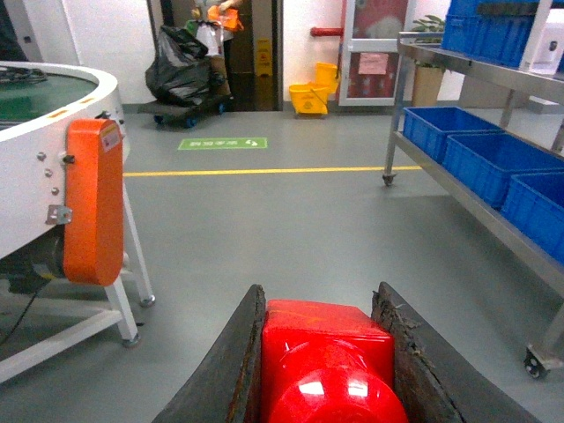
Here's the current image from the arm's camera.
I'm checking: the spot at pixel (463, 161) further than 30 inches from the camera?
a) Yes b) No
=> a
I'm checking: the spot at pixel (491, 152) further than 95 inches from the camera?
a) Yes b) No
=> b
I'm checking: the spot at pixel (283, 359) further than 6 inches from the camera?
a) Yes b) No
=> b
I'm checking: the spot at pixel (407, 139) further than 100 inches from the camera?
a) No b) Yes
=> a
I'm checking: the spot at pixel (61, 209) further than 15 inches from the camera?
a) Yes b) No
=> a
I'm checking: the spot at pixel (382, 300) further than 2 inches from the camera?
a) No b) Yes
=> b
What's the depth of the spot at pixel (109, 107) in this frame?
a) 28.3 inches b) 44.3 inches
=> b
